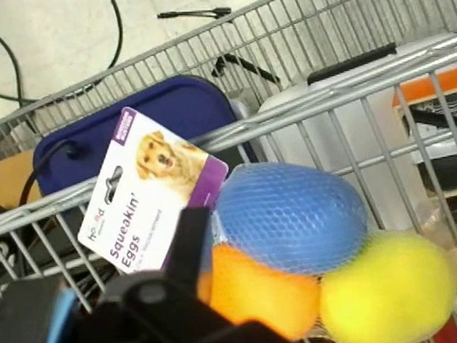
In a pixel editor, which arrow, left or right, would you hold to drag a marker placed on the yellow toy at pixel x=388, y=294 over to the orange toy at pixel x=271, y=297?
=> left
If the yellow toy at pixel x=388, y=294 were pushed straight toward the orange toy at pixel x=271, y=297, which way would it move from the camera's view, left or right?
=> left
